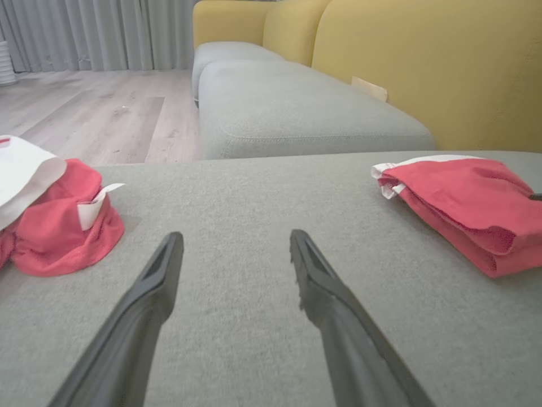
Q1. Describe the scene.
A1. Two dark gripper fingers reach over a grey fabric surface, with a crumpled red and white cloth on the left and a folded red cloth with white edging on the right. Behind them is a grey cushioned seat with a yellow backrest. A pale wood floor and grey curtains are visible in the background.

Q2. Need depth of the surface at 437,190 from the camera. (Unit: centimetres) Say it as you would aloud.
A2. Twenty-seven centimetres.

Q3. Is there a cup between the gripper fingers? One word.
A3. No

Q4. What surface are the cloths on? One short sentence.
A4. They are on a grey fabric surface that looks like a sofa seat.

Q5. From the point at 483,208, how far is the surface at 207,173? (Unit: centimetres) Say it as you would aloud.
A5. Twenty-nine centimetres.

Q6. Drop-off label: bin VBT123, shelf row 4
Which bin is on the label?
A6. Bin VBT123

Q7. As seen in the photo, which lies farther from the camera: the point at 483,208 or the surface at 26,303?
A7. The point at 483,208.

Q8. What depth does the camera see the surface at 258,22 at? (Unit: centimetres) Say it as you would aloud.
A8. Two hundred forty-nine centimetres.

